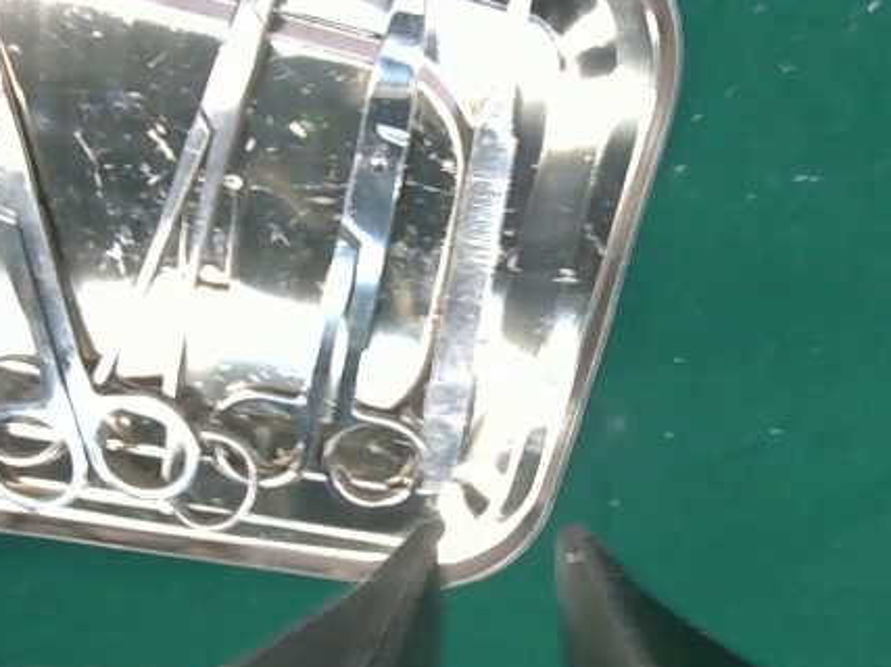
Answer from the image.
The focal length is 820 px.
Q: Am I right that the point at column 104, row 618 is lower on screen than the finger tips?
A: yes
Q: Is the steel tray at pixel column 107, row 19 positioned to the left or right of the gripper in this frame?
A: left
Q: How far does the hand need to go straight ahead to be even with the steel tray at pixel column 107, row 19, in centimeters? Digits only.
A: 9.1
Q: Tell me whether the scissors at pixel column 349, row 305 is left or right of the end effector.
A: left
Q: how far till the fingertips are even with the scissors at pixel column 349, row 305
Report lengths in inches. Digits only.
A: 2.8
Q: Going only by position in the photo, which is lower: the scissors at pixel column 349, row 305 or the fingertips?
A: the fingertips
